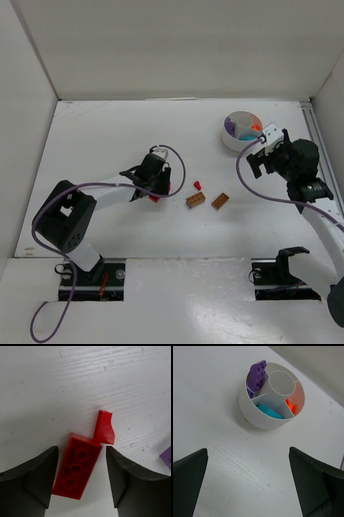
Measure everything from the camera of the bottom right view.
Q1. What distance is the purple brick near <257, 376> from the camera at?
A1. 12.1 inches.

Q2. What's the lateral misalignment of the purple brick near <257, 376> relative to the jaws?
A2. Estimate: 0.6 inches right.

